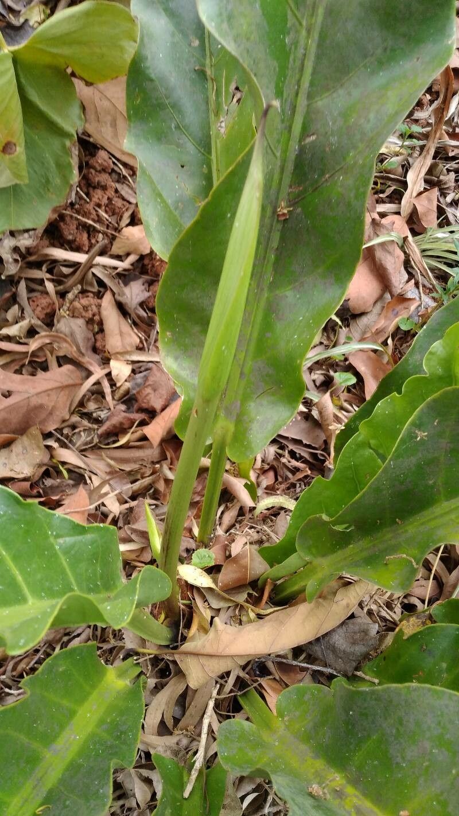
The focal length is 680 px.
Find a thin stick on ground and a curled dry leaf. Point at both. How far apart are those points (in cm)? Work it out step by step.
Thin stick on ground: at (201, 742), depth: about 48.0 cm
Curled dry leaf: at (267, 632), depth: about 49.5 cm
Offset across the image: about 8.7 cm
Depth offset = 49.5 - 48.0 = 1.5 cm
Straight-line distance = sqrt(offset across the image^2 + depth offset^2) = sqrt(8.7^2 + 1.5^2) = 8.8 cm
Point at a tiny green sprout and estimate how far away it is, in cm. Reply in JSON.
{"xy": [152, 533], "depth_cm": 49.6}
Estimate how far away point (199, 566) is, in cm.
52.7
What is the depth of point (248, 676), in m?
0.526
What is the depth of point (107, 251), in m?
0.663
